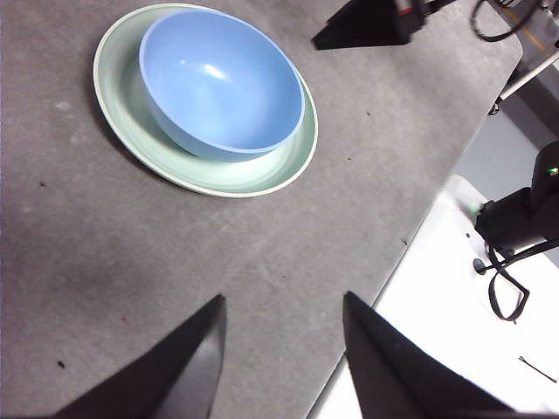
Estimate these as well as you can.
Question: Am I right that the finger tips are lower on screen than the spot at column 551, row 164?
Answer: Yep.

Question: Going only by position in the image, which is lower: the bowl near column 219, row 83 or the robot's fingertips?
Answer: The robot's fingertips.

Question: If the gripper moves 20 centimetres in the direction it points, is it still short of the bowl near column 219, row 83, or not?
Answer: Yep.

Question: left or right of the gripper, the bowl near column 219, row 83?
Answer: Left.

